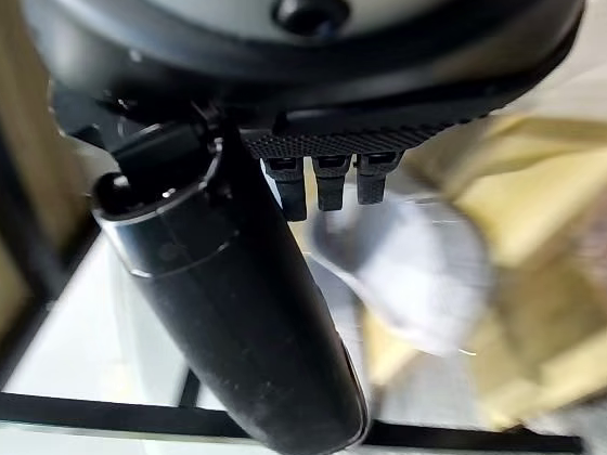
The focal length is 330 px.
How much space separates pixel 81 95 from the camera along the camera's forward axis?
5.3 centimetres

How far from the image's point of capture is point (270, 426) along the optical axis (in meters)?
0.073

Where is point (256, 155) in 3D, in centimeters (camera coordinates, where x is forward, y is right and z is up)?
(7.7, -1.1, 1.7)

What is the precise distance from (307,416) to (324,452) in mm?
15

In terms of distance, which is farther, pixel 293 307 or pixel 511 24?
pixel 293 307

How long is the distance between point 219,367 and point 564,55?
0.081 m

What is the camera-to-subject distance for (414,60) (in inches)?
1.84

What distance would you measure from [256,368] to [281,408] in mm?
13

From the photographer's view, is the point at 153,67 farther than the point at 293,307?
No

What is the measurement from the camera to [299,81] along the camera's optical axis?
0.048 metres

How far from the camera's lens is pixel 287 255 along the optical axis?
0.066 m

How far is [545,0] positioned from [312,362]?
7.0cm

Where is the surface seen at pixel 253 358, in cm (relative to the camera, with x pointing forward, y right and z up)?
(6.5, -1.0, -2.6)

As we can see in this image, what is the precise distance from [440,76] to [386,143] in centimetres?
2.4

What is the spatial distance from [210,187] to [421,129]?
0.041m

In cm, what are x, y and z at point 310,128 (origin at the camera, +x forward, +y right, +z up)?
(6.0, 0.1, 1.8)

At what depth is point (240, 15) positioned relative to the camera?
40 mm

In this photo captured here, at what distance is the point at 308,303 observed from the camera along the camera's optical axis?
6.9 centimetres

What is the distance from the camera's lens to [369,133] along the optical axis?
68 mm

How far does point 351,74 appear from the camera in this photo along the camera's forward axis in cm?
4.8
